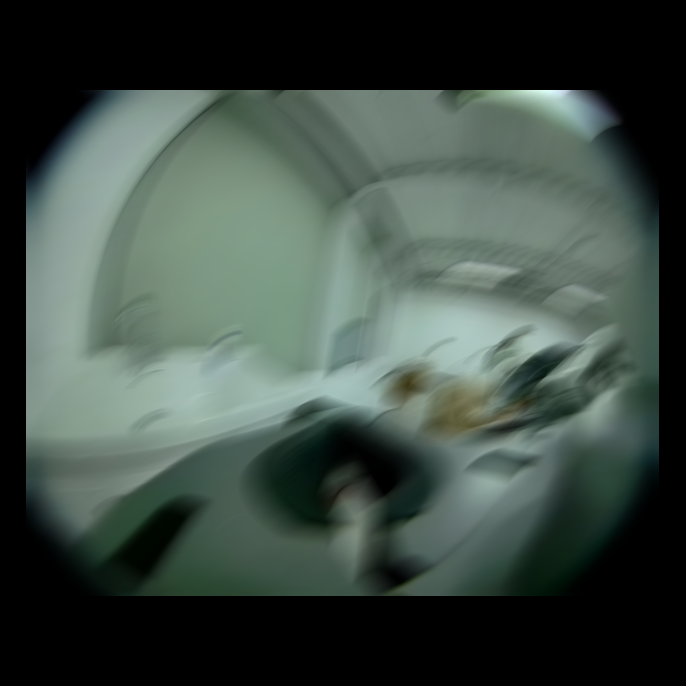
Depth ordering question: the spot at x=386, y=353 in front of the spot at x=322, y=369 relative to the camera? No.
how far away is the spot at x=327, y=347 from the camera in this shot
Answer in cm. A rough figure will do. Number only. 143
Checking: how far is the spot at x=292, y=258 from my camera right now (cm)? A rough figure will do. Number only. 104
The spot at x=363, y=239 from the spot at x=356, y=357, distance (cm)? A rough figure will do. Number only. 170
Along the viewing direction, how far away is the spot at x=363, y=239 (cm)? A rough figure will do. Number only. 190
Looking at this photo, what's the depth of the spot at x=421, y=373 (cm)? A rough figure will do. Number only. 236
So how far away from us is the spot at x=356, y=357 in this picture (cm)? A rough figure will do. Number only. 228
